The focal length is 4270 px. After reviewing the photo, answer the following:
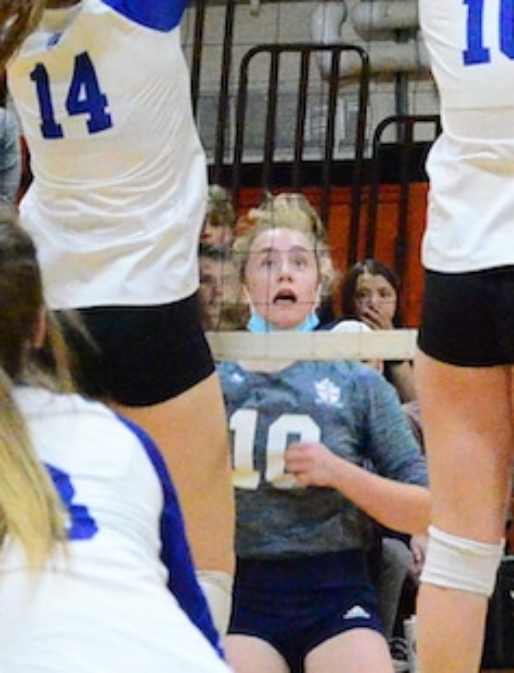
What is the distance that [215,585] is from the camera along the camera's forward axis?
8.09 m

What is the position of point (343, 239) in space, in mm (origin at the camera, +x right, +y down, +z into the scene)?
(388, -431, 19069)

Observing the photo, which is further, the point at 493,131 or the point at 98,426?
the point at 493,131

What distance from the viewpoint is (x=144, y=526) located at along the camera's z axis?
505cm

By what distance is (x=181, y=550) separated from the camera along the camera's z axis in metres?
5.23

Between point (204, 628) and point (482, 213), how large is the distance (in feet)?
8.02

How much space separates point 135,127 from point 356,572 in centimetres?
156

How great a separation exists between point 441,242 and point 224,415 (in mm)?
751

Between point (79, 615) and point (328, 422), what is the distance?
15.2 ft

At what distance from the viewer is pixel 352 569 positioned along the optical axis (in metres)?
9.19

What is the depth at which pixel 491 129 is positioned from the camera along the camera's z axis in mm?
7633

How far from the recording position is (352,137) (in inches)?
791

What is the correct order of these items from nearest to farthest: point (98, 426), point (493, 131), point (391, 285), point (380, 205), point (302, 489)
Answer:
point (98, 426)
point (493, 131)
point (302, 489)
point (391, 285)
point (380, 205)

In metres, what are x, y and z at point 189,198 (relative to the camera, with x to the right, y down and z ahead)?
(-0.13, -0.27, 8.22)

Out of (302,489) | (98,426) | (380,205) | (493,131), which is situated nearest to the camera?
(98,426)

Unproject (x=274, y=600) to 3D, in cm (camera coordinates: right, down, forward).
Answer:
(4, 56, 909)

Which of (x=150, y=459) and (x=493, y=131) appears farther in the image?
(x=493, y=131)

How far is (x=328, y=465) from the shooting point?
8.72 meters

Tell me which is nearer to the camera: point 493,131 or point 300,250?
point 493,131

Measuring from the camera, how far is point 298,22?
21.4 meters

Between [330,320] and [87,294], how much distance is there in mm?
6679

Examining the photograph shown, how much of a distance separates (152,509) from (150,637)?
0.87ft

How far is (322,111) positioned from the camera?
2039 centimetres
